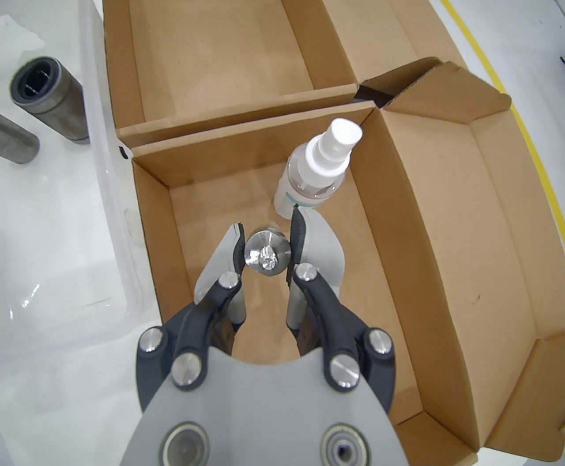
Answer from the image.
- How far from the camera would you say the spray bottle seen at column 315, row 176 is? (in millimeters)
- ~122 mm
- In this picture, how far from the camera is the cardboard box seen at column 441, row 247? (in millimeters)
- ~176 mm
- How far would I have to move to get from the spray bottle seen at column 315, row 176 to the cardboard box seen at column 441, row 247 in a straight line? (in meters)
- ~0.142 m
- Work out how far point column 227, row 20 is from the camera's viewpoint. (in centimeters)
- ~26.0 cm
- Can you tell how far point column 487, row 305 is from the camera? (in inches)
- ~7.5 in
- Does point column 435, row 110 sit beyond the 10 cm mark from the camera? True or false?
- true
